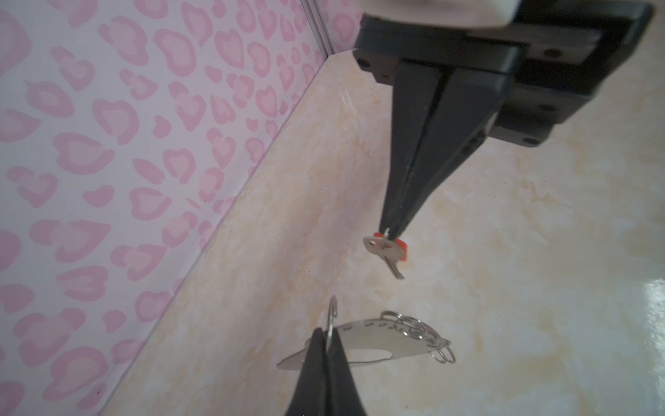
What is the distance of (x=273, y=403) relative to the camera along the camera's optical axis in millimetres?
273

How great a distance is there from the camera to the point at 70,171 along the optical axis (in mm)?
342

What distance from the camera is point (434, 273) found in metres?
0.27

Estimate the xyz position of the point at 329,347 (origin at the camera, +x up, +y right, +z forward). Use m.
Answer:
(-0.045, 0.002, 0.080)

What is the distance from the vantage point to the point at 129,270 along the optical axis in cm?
41.2

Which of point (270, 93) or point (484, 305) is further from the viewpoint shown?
point (270, 93)

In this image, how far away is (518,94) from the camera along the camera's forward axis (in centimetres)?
10.6

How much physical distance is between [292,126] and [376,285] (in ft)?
1.44

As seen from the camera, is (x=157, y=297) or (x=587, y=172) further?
(x=157, y=297)

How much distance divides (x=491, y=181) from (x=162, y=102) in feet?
1.78

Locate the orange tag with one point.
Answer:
[402,251]

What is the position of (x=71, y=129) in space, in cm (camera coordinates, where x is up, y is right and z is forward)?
(10.7, -36.6, 33.8)

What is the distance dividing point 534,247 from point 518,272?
3.1 cm

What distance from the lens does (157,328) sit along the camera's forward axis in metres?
0.42

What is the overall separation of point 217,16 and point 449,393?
679mm

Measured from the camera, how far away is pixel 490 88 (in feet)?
0.29

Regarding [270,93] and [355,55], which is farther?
[270,93]

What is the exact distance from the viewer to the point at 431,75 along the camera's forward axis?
0.10 meters
